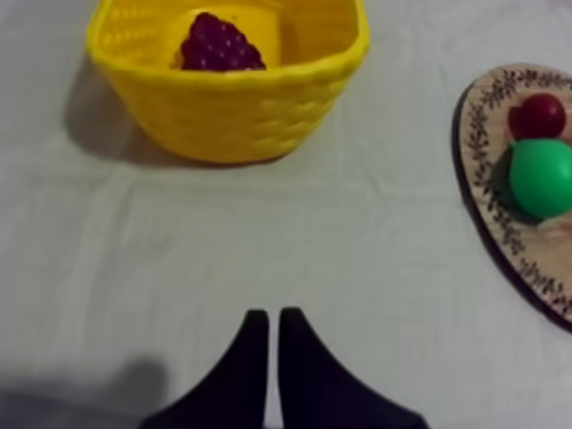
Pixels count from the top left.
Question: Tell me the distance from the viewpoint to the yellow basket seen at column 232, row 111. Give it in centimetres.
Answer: 26.8 centimeters

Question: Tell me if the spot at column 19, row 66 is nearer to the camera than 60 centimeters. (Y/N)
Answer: Y

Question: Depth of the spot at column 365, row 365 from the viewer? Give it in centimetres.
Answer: 28.0 centimeters

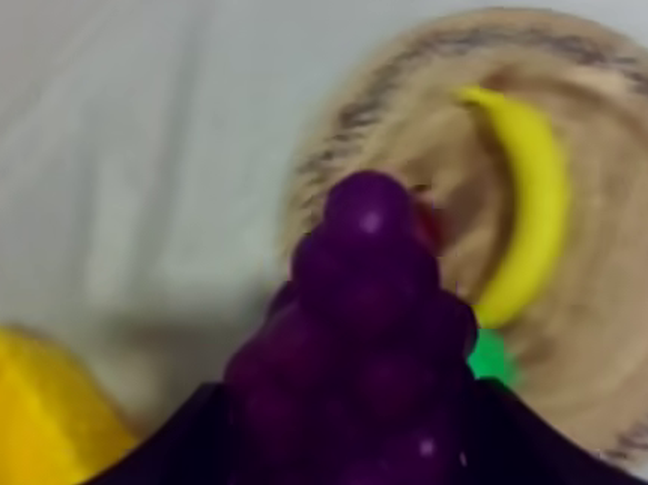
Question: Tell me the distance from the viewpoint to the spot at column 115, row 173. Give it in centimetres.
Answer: 41.9 centimeters

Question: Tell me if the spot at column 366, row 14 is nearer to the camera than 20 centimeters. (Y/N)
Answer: N

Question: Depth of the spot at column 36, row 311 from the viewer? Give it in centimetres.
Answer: 42.1 centimeters

